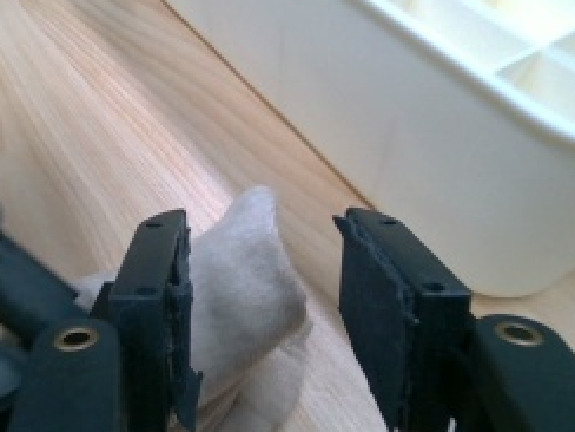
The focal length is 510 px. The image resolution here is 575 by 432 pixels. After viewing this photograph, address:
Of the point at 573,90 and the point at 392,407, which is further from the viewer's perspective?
the point at 573,90

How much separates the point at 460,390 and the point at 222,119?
6.71 inches

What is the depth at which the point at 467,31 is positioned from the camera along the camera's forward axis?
19.9 centimetres

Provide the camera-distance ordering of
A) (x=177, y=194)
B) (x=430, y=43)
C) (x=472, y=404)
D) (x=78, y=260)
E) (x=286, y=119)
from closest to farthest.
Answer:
1. (x=472, y=404)
2. (x=430, y=43)
3. (x=78, y=260)
4. (x=177, y=194)
5. (x=286, y=119)

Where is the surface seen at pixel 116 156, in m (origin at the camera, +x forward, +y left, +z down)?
(0.202, 0.070, -0.024)

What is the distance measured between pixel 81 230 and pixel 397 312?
0.456 ft

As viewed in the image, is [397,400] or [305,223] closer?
[397,400]

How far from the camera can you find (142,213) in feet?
0.613

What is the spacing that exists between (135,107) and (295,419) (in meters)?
0.146

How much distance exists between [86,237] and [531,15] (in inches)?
8.57

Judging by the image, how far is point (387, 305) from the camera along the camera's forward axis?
0.079 m

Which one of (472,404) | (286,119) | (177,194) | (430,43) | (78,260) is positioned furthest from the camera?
(286,119)

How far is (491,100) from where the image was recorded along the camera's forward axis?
12.5 centimetres

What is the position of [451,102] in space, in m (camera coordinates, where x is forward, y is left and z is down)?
(0.136, -0.041, -0.029)

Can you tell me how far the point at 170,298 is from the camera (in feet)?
0.232

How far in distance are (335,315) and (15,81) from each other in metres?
0.181

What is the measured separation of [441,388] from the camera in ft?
0.247

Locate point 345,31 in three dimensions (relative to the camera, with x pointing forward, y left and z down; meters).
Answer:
(0.156, -0.017, -0.055)

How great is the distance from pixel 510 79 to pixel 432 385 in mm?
137

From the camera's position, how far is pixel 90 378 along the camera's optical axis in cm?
5.4

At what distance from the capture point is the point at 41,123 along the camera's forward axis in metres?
0.211

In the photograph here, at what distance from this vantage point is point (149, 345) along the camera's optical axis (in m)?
0.065

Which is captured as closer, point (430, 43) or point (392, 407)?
point (392, 407)
